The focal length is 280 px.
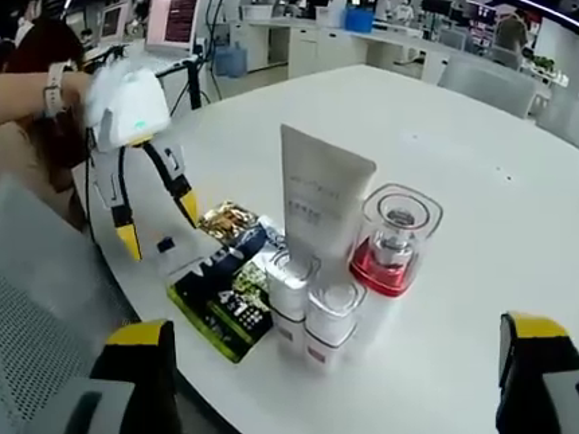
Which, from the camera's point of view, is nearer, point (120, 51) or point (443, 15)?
point (120, 51)

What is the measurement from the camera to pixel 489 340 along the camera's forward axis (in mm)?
218

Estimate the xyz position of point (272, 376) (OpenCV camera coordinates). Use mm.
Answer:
(-20, 139, 219)

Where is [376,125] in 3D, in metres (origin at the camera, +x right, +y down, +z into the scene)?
(0.191, -0.204, 0.585)

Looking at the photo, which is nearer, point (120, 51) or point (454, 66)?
point (454, 66)

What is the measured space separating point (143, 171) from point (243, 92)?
2805 millimetres

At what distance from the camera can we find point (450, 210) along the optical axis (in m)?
0.372

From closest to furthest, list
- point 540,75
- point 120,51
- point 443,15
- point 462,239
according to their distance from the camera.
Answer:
1. point 462,239
2. point 120,51
3. point 540,75
4. point 443,15

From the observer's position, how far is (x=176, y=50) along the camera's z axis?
60.5cm

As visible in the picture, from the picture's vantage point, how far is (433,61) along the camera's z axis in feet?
6.056

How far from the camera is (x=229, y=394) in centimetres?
20.5

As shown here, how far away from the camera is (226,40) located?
339.3 cm

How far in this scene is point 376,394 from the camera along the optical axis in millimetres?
199

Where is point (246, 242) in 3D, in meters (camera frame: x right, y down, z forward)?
(-0.051, 0.030, 0.334)

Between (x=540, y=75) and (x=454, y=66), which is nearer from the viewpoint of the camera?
(x=454, y=66)

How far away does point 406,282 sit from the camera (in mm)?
145

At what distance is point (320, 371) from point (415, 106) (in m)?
0.734

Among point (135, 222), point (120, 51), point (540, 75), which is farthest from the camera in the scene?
point (540, 75)

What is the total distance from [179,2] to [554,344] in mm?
870

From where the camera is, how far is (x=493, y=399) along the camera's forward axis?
0.171m

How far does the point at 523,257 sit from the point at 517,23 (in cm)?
401.7

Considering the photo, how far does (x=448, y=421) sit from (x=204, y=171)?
466mm

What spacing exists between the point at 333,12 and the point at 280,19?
106.8 centimetres
